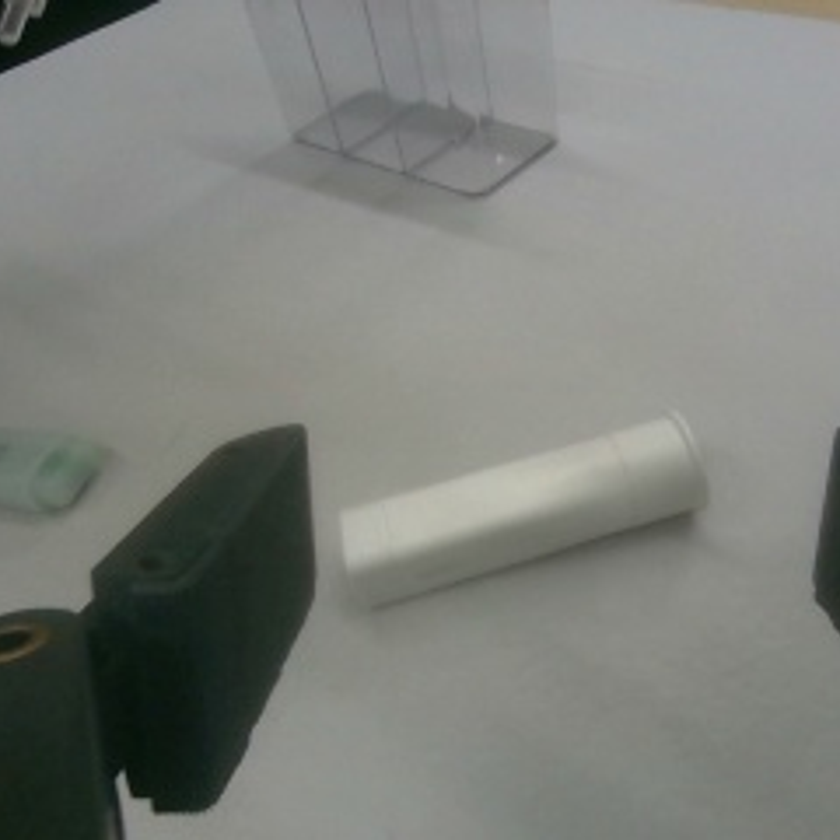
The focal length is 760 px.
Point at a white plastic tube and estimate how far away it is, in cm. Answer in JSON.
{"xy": [449, 533], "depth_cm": 18.1}
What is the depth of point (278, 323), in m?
0.278
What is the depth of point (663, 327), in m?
0.250
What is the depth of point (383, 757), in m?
0.167
